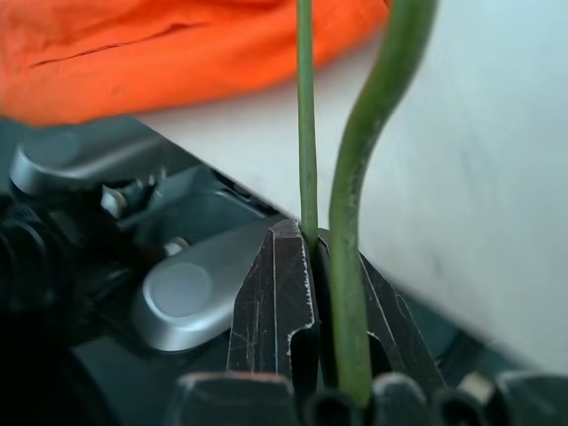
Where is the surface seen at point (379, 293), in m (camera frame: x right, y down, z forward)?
(0.019, 0.015, 0.066)

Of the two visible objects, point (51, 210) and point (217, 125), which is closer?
point (217, 125)

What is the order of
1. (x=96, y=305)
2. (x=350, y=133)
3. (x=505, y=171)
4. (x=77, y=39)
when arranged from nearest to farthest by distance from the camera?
1. (x=350, y=133)
2. (x=505, y=171)
3. (x=77, y=39)
4. (x=96, y=305)

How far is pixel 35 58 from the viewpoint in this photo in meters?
0.222

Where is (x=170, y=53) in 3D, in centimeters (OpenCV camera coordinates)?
(-5.8, -8.5, 18.8)

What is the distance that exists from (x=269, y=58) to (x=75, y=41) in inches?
5.08

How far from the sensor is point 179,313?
32.2cm

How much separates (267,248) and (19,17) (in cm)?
24.9

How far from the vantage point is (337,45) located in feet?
0.528

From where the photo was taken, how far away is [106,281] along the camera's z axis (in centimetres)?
35.6

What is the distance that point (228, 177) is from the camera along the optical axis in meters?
0.194

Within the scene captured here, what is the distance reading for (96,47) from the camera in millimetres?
208

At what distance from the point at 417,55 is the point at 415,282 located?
12.3 cm

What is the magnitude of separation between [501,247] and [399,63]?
12.5 centimetres

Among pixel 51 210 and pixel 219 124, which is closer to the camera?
pixel 219 124

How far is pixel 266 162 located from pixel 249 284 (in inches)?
4.98

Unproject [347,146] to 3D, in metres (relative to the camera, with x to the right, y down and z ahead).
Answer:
(0.012, -0.011, 0.061)

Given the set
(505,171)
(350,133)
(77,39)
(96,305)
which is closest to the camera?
(350,133)

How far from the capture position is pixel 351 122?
0.207 feet

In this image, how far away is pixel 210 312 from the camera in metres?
0.323

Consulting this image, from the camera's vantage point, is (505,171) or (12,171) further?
(12,171)

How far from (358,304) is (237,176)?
0.141 m

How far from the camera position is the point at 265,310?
6.2 centimetres
